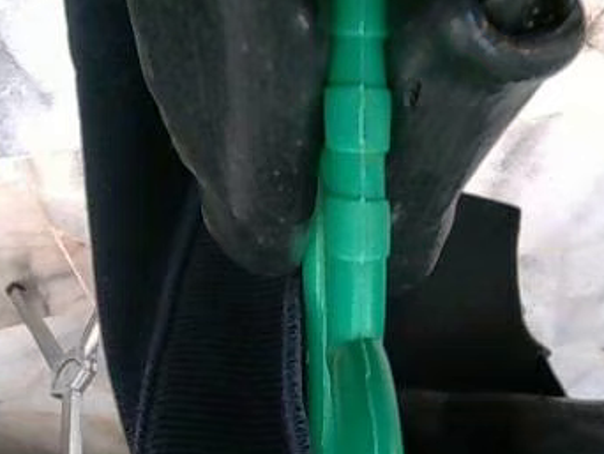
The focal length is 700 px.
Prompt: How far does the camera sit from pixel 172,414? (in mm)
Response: 98 mm

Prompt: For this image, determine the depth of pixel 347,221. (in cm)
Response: 7.1 cm

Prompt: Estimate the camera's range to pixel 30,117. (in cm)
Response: 96.5 cm

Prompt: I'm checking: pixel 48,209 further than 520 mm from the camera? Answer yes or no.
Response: Yes

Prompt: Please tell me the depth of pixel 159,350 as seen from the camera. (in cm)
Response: 10.5 cm

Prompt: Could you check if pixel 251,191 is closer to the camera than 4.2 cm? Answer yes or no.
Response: No

